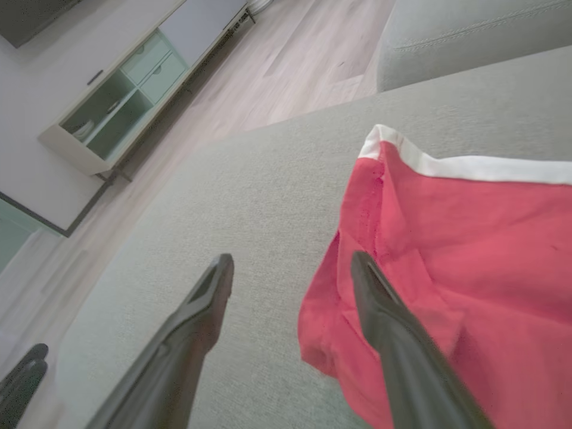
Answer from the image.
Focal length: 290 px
Estimate how far from the lens the spot at (193,89) is. I need it in millimeters. Leave out the unit.
Answer:
2597
Estimate how far from the lens the spot at (492,77) is. I need it in millimeters. Leave out the unit.
Answer:
280
Estimate how far from the lens the spot at (132,168) is. I need it in millimeters. Leave out the unit.
Answer:
2186
Estimate how far from the lens the spot at (106,140) is. I need it in millimeters. Leave out the unit.
Answer:
2002
Estimate how far from the lens the spot at (490,149) is. I need it in millimeters. Leave out the unit.
Answer:
221
